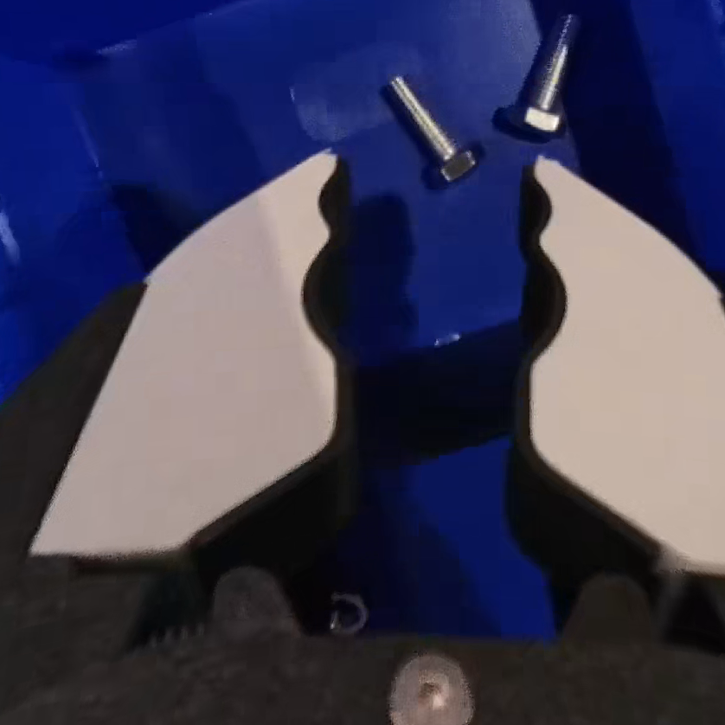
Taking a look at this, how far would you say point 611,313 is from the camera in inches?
3.45

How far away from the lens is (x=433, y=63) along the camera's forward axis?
20.8 centimetres

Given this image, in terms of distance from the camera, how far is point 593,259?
0.312 ft

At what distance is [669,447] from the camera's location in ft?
0.239

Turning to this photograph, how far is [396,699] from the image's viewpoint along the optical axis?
0.056 m

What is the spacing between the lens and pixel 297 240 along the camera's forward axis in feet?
0.332

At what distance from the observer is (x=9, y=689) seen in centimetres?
6.3
